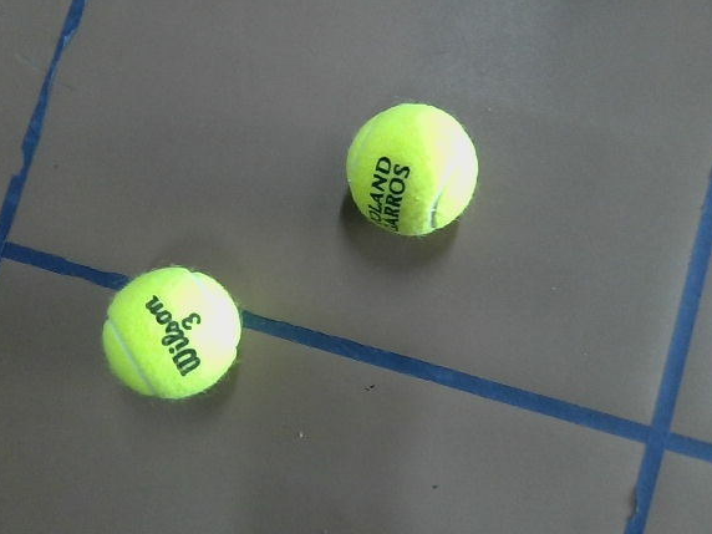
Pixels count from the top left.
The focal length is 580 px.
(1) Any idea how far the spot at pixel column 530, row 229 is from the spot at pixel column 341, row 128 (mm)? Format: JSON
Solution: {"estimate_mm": 126}
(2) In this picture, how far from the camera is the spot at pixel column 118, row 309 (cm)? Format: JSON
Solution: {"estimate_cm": 29}
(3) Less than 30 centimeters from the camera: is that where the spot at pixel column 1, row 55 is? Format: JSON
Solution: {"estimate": false}
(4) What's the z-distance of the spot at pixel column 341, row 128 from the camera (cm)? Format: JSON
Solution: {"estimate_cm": 34}
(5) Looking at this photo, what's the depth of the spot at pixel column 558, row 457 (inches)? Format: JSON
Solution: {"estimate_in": 12}
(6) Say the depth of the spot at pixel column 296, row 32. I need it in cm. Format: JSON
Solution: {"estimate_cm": 35}
